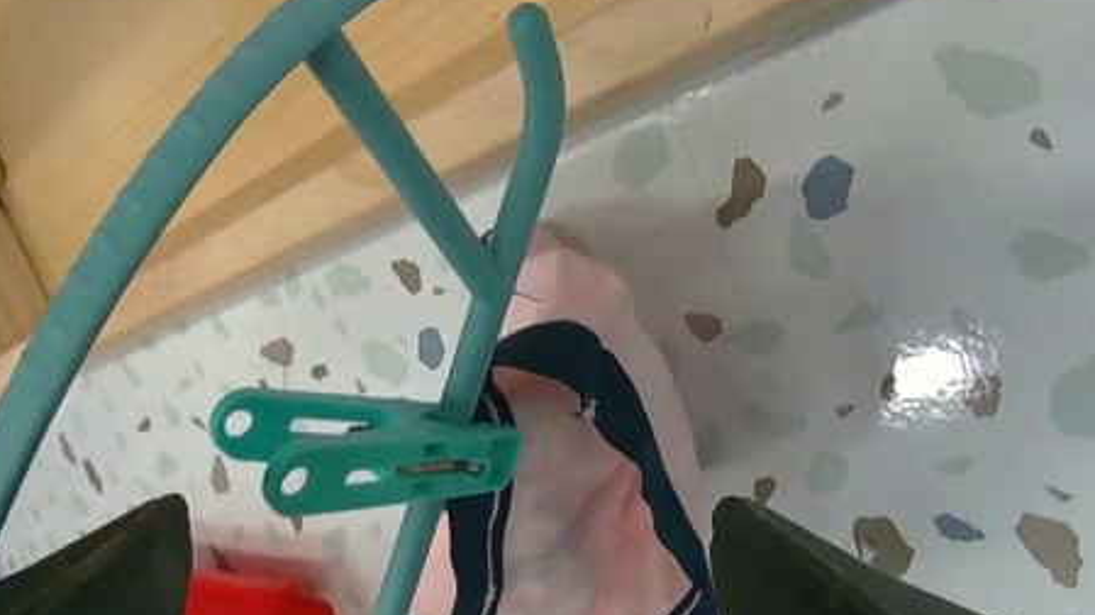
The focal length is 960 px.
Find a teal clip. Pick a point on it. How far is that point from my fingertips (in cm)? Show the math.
Where the fingertips would meet: at (449, 523), depth ≈ 14.9 cm
Teal clip: at (393, 455), depth ≈ 16.3 cm
Forward = object depth - fingertip depth = 16.3 - 14.9 = 1.4 cm
Right of the fingertips ≈ -1.0 cm
Down from the fingertips ≈ -1.0 cm
Total distance = sqrt(forward^2 + right^2 + down^2) = sqrt(1.4^2 + (-1.0)^2 + (-1.0)^2) = 2.0 cm
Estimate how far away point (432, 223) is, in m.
0.152
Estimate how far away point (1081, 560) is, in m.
0.231
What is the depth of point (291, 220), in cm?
27.7
